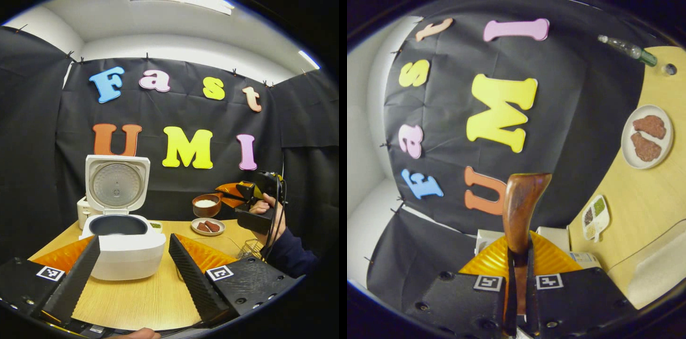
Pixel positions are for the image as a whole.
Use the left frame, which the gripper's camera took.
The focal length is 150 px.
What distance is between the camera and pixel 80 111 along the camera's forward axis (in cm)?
81.2

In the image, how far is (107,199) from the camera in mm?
485

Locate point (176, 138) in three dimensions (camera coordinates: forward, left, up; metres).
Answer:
(0.977, -0.050, 0.227)

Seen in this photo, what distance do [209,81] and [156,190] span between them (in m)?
1.07

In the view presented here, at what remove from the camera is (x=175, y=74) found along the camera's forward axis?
3.171ft

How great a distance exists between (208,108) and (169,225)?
0.94 meters

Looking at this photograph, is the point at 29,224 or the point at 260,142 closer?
the point at 29,224

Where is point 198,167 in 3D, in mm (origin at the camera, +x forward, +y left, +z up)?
(1002, -197, 16)

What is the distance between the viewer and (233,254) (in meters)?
0.50

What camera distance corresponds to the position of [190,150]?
1.00m

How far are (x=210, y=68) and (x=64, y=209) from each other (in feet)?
5.67

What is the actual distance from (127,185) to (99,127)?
600 millimetres

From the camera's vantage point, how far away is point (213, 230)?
0.71 meters

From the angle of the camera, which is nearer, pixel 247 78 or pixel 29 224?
pixel 29 224

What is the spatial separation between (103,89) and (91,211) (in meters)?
0.93

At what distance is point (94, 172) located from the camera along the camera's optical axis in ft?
1.49

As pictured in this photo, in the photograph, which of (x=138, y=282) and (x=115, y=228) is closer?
(x=138, y=282)

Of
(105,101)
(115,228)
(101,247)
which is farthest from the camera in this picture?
(105,101)

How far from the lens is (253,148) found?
105.7 cm

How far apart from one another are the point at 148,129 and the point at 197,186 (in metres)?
0.54

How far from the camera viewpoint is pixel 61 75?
67.0cm

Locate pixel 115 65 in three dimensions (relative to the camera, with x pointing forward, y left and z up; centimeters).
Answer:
(85.9, 36.8, 94.5)

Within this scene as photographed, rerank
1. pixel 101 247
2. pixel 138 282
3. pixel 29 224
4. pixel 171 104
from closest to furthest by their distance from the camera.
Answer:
pixel 101 247
pixel 138 282
pixel 29 224
pixel 171 104
